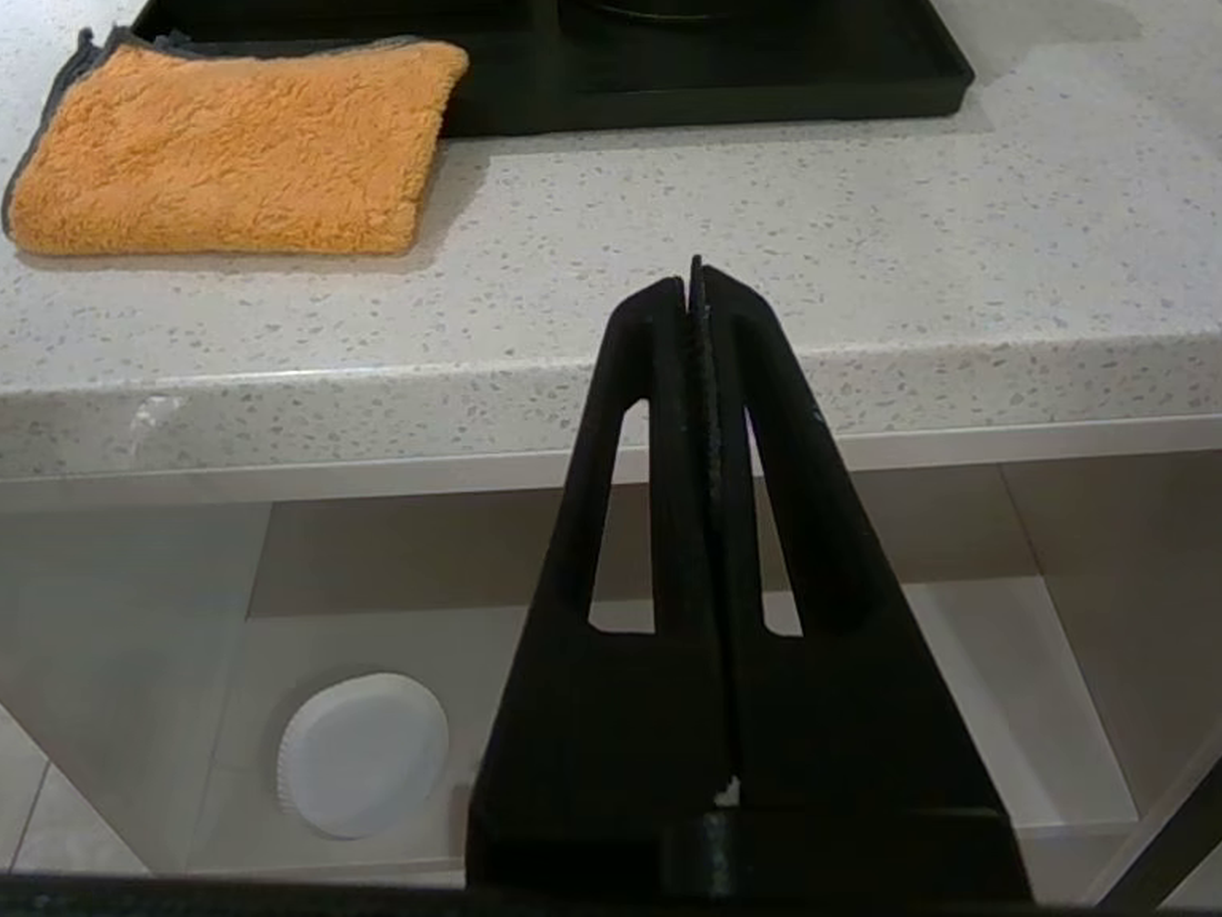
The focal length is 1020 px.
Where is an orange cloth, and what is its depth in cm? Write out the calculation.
Position in the image: (209, 155)
Endpoints: (34, 148), (433, 148)
Apparent size = 433 − 34 = 399 px
Physical size ≈ 14.7 cm
Distance = focal length × physical size ÷ apparent size = 1020 × 14.7 ÷ 399 = 37.6 cm
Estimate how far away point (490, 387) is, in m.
0.317
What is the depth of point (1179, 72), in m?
0.440
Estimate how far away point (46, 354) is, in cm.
32.8
